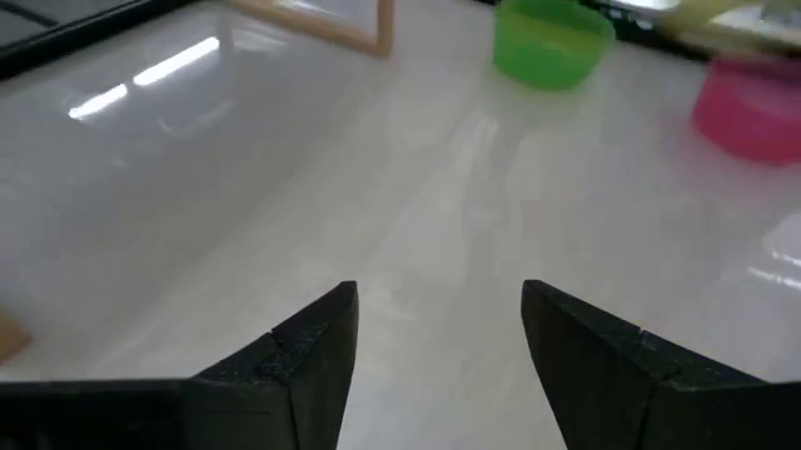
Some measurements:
Say the depth of the lime green bowl at (541,58). Use a full sentence. The distance from the camera to the lime green bowl at (541,58) comes out to 41.3 cm.
Give me the side offset to the lime green bowl at (541,58), measured from the fingertips. Use a full sentence. Taken left-right from the claw, the lime green bowl at (541,58) is located 12.9 cm to the right.
The pink bowl at (746,114): how do the jaws need to move on all three axes to get there? Use a full sentence. The end effector reaches the pink bowl at (746,114) with its fingertips after moving 30.7 cm to the right, 2.9 cm up and 29.0 cm forward.
